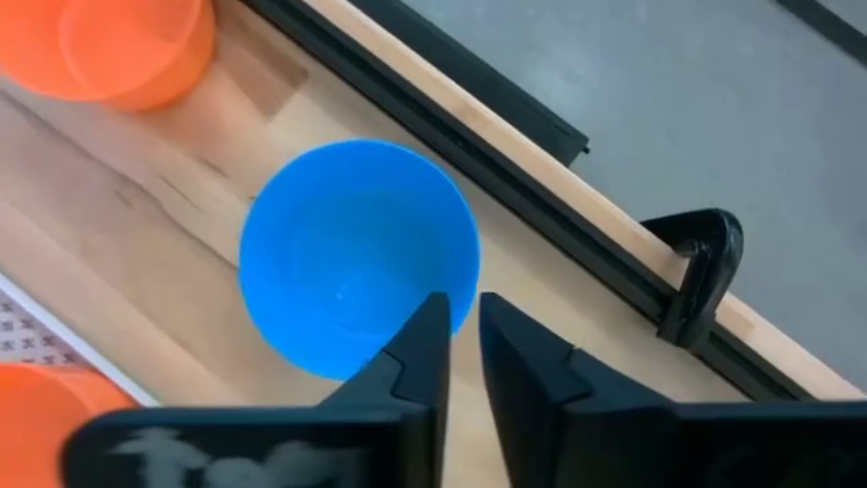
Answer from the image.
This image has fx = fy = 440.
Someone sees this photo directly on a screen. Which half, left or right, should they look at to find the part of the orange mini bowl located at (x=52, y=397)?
left

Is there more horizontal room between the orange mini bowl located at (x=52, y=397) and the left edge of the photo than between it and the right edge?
no

